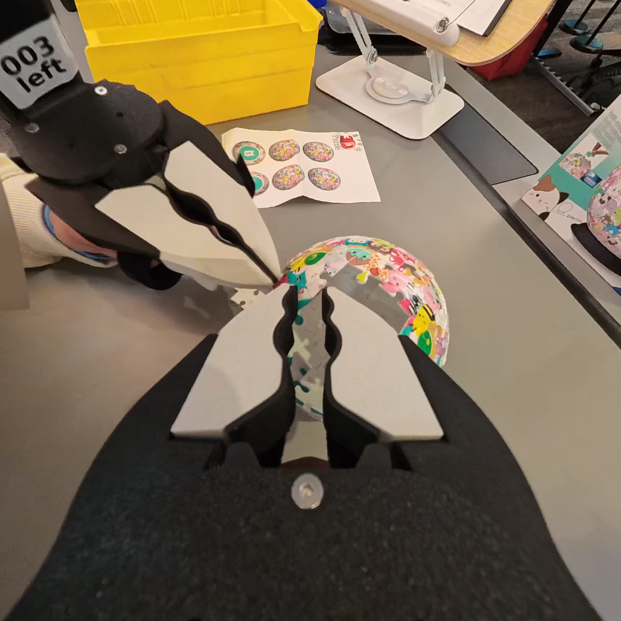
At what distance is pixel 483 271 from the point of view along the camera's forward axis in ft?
1.002

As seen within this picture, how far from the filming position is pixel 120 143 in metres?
0.136

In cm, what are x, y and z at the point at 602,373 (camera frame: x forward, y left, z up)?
(26.0, -29.1, -6.3)

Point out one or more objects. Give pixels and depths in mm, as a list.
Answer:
- grey tabletop (543, 414): 240 mm
- white stand (396, 97): 436 mm
- puzzle ball (369, 278): 136 mm
- instruction sheet (312, 168): 361 mm
- yellow bin (201, 60): 319 mm

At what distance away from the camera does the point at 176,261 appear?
12.9 centimetres

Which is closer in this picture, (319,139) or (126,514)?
(126,514)

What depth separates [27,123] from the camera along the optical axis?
13.1 cm

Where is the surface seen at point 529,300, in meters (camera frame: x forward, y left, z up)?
(0.292, -0.245, 0.011)

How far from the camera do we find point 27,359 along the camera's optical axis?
0.234m

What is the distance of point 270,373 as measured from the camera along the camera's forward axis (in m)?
0.078

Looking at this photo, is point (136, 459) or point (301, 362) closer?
point (136, 459)

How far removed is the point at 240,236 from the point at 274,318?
0.059 metres

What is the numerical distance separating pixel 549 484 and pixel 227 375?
290mm

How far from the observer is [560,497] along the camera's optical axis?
0.212 m

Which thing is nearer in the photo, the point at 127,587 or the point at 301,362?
the point at 127,587

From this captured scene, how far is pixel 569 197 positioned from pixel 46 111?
1.580 feet

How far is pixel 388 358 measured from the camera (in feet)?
0.276

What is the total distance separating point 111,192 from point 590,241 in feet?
1.532
